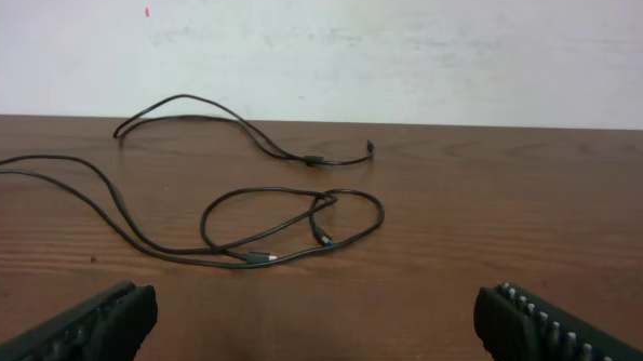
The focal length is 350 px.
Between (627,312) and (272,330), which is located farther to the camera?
(627,312)

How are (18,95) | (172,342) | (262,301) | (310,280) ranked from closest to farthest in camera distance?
1. (172,342)
2. (262,301)
3. (310,280)
4. (18,95)

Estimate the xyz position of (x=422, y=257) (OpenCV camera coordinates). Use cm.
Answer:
(9.9, 7.6, 34.7)

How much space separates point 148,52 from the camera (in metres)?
0.538

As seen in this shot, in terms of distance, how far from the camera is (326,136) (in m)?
0.568

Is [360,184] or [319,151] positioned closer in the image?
[360,184]

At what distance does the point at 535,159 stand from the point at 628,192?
0.392 feet

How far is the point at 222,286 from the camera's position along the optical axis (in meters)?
0.303

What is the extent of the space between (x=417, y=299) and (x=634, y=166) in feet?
1.581

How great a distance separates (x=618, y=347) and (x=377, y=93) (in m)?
0.565

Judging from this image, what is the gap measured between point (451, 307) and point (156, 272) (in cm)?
26.0

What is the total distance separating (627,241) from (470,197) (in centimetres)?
16.7

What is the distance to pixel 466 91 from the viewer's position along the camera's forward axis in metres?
0.606

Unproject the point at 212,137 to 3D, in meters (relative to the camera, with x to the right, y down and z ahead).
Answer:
(-0.169, -0.066, 0.542)

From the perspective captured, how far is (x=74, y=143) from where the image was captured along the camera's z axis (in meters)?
0.504

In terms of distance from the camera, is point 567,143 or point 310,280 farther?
point 567,143

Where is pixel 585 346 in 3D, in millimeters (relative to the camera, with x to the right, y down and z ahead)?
(48, 30, 64)

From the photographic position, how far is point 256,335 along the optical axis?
267mm

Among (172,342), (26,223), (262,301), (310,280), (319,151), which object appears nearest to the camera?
(172,342)

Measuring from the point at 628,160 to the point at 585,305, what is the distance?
0.385m

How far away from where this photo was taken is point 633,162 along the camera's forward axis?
0.552 m

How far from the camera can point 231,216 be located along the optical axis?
1.260 ft

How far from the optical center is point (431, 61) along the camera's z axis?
22.63 inches
